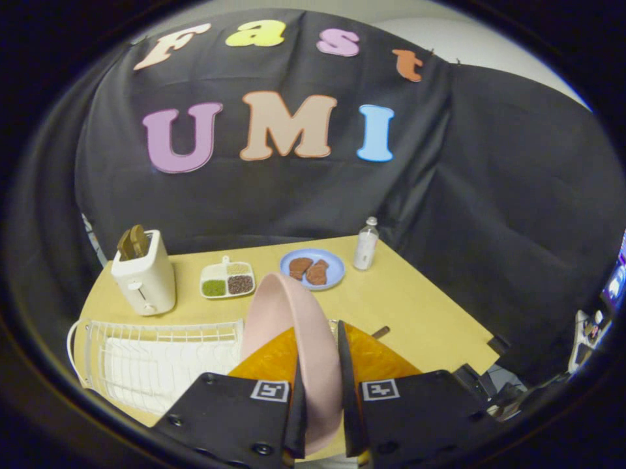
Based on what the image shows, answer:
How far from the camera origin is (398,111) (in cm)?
81.7

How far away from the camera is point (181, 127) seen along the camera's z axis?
593 millimetres

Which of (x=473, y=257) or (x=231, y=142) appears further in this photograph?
(x=473, y=257)

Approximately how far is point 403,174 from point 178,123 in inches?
42.21

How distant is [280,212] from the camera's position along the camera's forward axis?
0.934 m

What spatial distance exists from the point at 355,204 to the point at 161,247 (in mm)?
840

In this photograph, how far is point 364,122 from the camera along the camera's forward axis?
0.814m

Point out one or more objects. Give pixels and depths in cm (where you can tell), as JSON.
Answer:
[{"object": "divided dish", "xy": [227, 281], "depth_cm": 58.0}, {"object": "pink plate", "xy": [287, 322]}, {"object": "bottle", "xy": [367, 244], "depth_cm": 66.2}, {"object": "short dark handle", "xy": [381, 333], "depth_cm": 44.7}, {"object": "white wire dish rack", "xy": [152, 362]}, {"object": "counter", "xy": [419, 312], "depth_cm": 51.6}]

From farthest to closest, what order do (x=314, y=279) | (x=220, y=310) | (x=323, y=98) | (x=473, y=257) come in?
(x=473, y=257), (x=323, y=98), (x=314, y=279), (x=220, y=310)

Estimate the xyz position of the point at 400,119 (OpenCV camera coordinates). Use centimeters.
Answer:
(41.8, -66.1, 84.2)

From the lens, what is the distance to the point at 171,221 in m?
0.776

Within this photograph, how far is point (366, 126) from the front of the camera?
2.709 ft

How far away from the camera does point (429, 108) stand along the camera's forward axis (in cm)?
81.0

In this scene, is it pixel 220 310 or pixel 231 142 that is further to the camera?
pixel 231 142

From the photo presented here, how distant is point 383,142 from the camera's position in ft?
2.911

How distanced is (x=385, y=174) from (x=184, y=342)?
107.3cm

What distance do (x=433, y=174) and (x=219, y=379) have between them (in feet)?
4.267

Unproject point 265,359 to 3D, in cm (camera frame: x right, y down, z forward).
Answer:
(-2.5, 7.1, 8.7)
